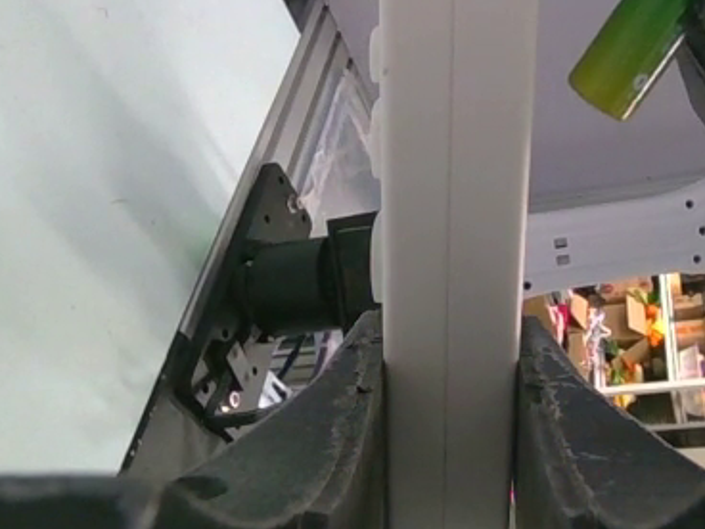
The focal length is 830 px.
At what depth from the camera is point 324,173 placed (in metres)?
0.709

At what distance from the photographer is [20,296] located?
40.1 cm

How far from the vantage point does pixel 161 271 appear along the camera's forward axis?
1.632 feet

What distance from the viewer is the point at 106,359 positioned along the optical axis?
448 millimetres

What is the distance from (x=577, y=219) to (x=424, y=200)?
400 millimetres

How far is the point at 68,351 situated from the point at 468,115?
1.187 feet

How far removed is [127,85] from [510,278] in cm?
42.0

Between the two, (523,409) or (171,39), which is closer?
(523,409)

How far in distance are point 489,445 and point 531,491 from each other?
0.80 inches

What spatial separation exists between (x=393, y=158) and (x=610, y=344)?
4.354 meters

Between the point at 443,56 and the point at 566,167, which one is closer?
the point at 443,56

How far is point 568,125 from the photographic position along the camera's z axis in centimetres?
78.7

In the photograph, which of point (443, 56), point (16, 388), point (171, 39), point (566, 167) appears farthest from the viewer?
point (566, 167)

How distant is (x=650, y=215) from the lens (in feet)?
1.578

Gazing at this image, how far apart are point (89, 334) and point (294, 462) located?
1.237ft

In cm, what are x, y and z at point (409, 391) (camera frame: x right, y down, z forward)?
(0.8, 1.8, 11.6)

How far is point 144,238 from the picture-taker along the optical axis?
19.15 inches

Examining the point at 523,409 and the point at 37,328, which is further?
the point at 37,328

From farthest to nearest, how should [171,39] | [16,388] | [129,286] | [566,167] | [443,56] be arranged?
[566,167], [171,39], [129,286], [16,388], [443,56]

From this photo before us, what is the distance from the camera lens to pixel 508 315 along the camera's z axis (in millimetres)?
110

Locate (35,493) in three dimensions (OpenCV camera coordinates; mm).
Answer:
(-13, 9, 36)

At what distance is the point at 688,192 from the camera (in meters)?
0.480

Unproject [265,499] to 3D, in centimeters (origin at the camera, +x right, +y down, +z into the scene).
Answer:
(-0.7, 2.0, 7.2)
